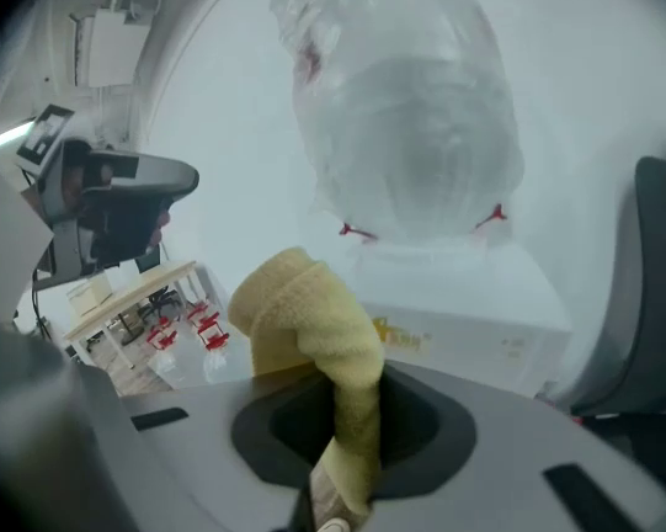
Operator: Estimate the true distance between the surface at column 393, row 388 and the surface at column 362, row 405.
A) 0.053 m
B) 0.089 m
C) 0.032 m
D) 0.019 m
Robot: D) 0.019 m
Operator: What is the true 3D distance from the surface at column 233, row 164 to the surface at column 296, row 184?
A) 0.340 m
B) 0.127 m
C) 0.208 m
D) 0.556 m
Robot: A) 0.340 m
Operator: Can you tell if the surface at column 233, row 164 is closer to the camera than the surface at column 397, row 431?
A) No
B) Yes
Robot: A) No
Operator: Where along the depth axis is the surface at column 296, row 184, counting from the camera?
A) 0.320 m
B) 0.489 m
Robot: B) 0.489 m
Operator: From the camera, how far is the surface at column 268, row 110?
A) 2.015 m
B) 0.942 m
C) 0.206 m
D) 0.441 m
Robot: D) 0.441 m
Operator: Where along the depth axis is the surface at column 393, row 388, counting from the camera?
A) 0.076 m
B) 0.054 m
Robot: A) 0.076 m
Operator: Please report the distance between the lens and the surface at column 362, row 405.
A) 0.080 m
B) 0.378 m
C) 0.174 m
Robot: A) 0.080 m
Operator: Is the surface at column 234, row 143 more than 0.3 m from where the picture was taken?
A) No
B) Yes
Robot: B) Yes
